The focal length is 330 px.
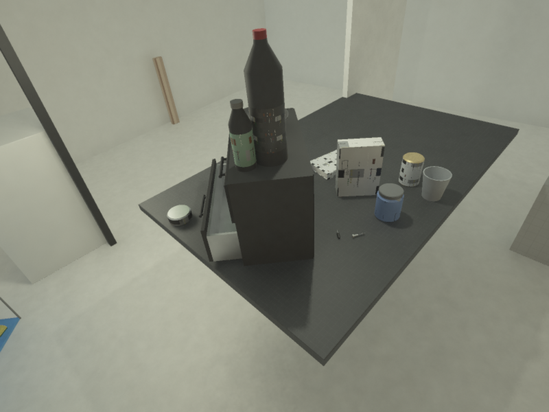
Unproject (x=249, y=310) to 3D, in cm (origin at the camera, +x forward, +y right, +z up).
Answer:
(180.6, -13.9, -58.1)

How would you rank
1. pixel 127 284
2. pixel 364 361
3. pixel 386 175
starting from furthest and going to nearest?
1. pixel 127 284
2. pixel 364 361
3. pixel 386 175

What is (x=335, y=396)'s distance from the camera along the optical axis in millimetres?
1431

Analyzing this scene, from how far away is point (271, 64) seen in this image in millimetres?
702

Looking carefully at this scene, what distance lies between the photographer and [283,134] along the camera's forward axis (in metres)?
0.810

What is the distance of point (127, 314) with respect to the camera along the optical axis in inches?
72.74

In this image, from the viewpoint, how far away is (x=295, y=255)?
97.0 centimetres

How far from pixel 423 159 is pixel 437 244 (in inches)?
44.06

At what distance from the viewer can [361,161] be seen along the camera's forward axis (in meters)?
1.115

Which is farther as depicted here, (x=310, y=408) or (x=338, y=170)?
(x=310, y=408)

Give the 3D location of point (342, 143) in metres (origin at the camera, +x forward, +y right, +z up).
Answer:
(1.103, 0.231, 0.211)

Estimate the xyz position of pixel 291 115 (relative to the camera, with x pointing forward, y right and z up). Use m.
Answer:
(1.093, 0.059, 0.305)

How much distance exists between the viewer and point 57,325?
1.830 m

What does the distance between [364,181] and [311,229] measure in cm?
37.1

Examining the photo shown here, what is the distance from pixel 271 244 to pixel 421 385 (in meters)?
1.076

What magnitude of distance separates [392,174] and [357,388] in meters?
0.957

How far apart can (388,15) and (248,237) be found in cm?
175.8

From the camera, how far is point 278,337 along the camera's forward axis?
1.669 meters

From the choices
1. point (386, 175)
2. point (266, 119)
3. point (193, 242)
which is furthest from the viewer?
point (386, 175)

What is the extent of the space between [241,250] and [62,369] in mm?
1370

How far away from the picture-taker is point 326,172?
1.296m

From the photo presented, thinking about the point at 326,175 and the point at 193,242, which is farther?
the point at 326,175

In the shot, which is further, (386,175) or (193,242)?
(386,175)
